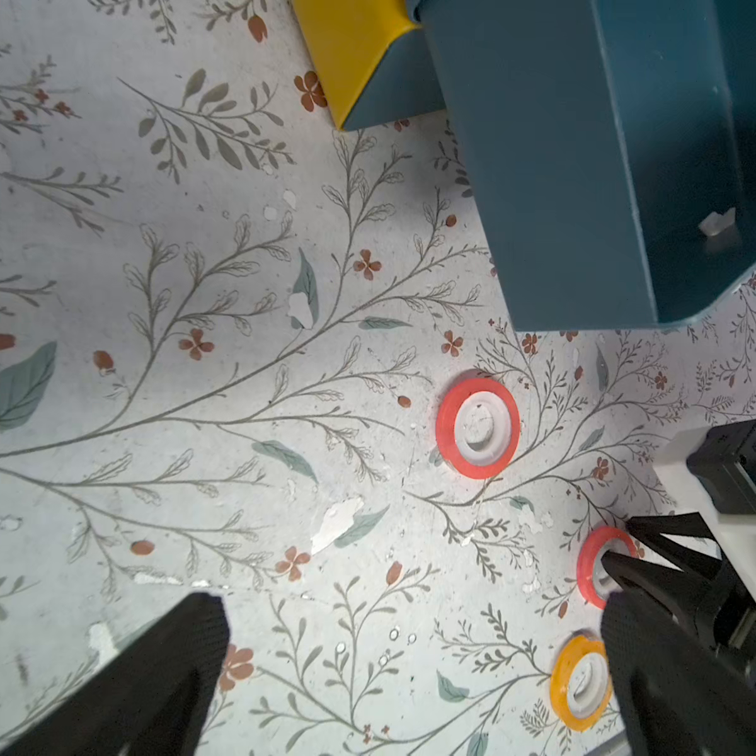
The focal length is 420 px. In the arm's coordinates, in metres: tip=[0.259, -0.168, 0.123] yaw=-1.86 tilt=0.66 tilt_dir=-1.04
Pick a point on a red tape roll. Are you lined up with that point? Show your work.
Red tape roll: at (457, 397)
Spot straight below the gripper: (306, 487)
Error right in the picture ≈ 0.083 m
Error up in the picture ≈ 0.037 m
Picture right, in the arm's axes = (cos(yaw), sin(yaw)) = (cos(-1.86), sin(-1.86)) = (-0.285, -0.958)
Picture up, in the arm's axes = (-sin(yaw), cos(yaw)) = (0.958, -0.285)
Move = error right × picture right + error up × picture up = 0.083 × (-0.285, -0.958) + 0.037 × (0.958, -0.285) = (0.012, -0.090) m
Goal = tip + move = (0.259, -0.168) + (0.012, -0.090) = (0.271, -0.258) m
Distance to move = √(0.012² + (-0.090)²) = 0.091 m
Lined up (within 0.02 m)? 0.091 ≥ 0.02, so no
